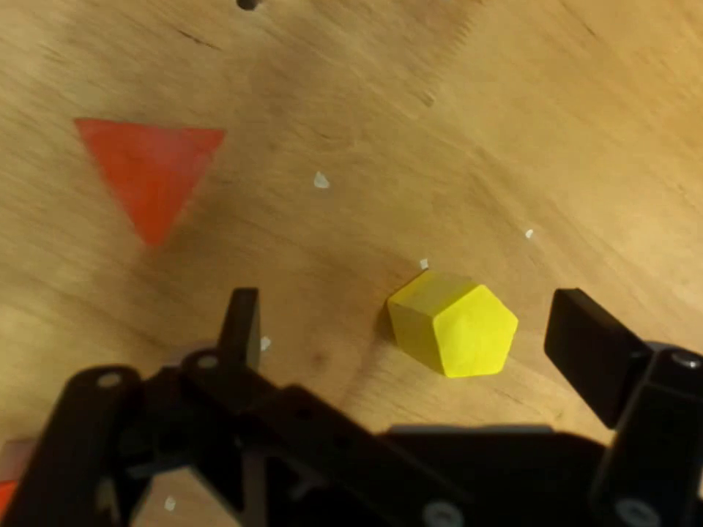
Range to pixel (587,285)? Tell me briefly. It's roughly 28.9 centimetres from the lens.
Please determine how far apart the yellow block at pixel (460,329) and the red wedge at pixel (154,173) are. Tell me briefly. 13.6 centimetres or so.
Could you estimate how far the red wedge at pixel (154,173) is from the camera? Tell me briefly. Roughly 20.4 centimetres from the viewpoint.
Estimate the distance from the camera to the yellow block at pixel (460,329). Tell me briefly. Depth: 21.8 centimetres.
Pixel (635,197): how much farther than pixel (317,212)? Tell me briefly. 6.4 centimetres.
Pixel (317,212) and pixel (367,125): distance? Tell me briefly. About 4.4 centimetres, straight-line.
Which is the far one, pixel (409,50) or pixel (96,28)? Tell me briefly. The farther one is pixel (409,50).
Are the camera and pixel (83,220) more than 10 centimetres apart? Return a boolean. true
